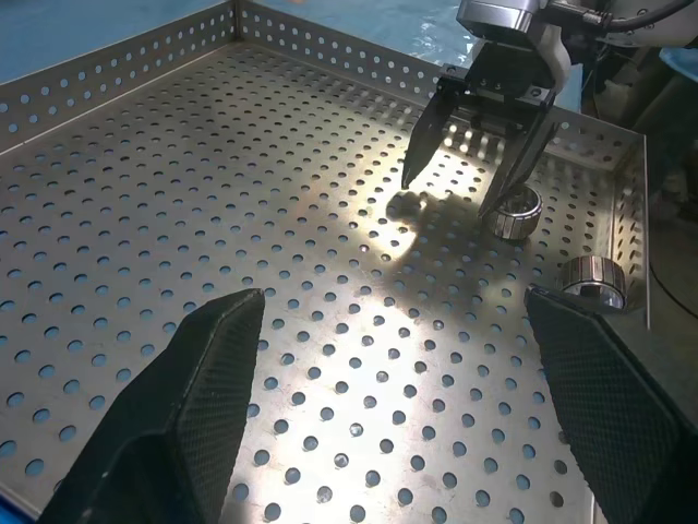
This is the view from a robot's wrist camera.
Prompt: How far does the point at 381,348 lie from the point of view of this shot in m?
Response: 0.218

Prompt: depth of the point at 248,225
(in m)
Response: 0.264

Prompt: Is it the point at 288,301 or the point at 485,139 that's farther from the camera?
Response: point at 485,139

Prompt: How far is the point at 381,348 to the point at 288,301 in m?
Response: 0.056

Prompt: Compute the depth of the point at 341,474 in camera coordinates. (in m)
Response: 0.176

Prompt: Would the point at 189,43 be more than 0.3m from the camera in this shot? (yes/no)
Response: yes

